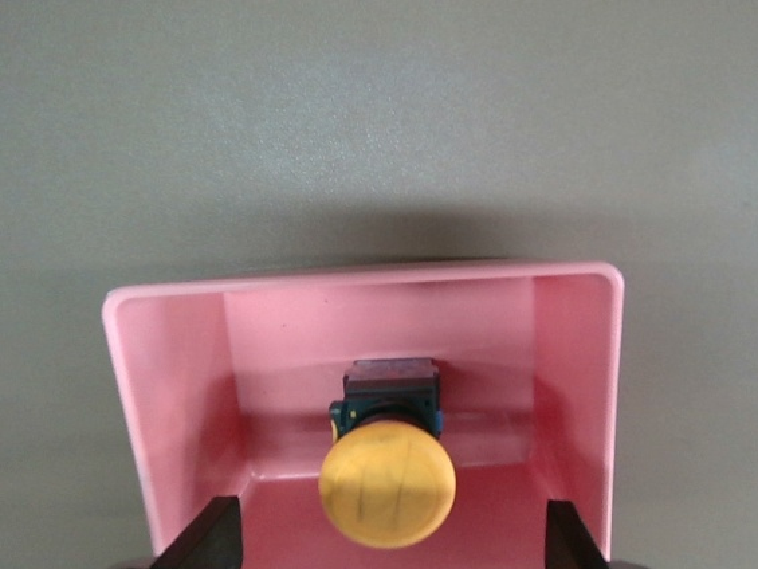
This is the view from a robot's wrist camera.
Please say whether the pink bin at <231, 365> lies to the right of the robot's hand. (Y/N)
N
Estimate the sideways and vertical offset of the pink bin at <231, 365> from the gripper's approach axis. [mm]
left: 71 mm, up: 37 mm
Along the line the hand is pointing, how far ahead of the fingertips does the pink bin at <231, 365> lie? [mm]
around 54 mm
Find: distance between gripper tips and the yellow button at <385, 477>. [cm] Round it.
around 3 cm
